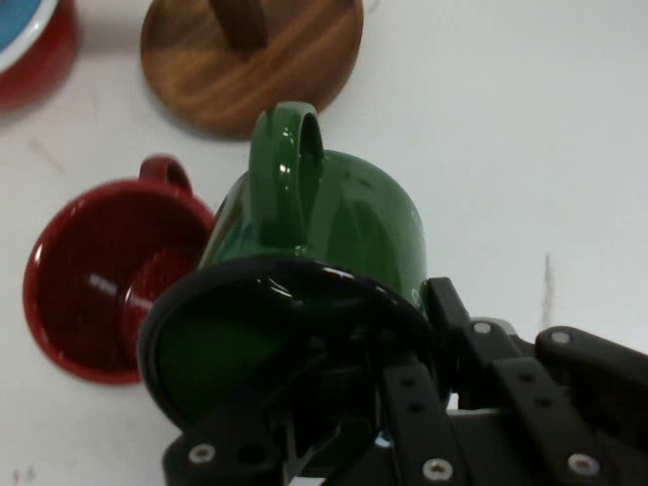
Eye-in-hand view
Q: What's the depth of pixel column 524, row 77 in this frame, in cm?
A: 39.2 centimeters
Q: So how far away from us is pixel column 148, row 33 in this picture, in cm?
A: 40.2 centimeters
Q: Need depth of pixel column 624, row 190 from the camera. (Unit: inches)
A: 14.3 inches
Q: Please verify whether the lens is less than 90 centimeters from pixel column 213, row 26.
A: yes
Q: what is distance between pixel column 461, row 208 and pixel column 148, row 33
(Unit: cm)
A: 23.1 centimeters
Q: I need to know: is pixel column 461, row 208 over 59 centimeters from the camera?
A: no
